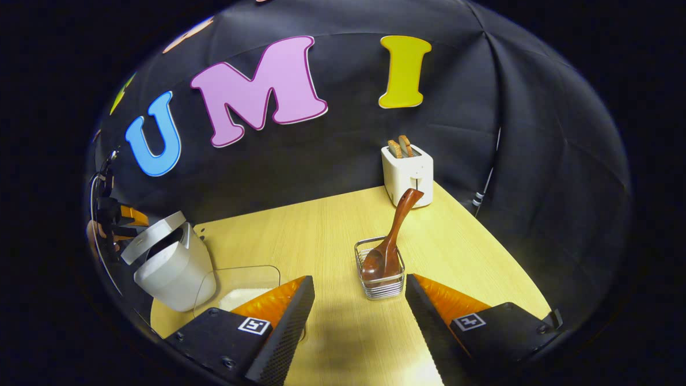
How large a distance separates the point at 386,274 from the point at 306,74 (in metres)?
0.537

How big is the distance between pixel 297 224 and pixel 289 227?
28 millimetres

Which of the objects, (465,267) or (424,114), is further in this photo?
(424,114)

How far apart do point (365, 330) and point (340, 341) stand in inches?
2.01

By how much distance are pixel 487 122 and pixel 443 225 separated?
488 millimetres

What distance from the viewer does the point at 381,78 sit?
427mm

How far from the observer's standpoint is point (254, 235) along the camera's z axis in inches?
21.63

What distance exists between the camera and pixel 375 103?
0.489 metres

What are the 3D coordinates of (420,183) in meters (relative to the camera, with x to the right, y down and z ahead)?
(0.215, -0.032, 0.479)

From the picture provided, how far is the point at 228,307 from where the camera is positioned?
0.286 meters

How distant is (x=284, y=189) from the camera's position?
623mm

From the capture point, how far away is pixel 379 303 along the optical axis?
0.285 meters

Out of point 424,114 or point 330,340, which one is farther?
point 424,114

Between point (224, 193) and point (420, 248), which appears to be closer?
point (420, 248)

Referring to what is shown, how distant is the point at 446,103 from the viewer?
0.491 meters

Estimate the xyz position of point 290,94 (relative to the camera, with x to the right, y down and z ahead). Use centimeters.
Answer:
(-14.0, -29.3, 40.4)

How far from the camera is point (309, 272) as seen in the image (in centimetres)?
38.9
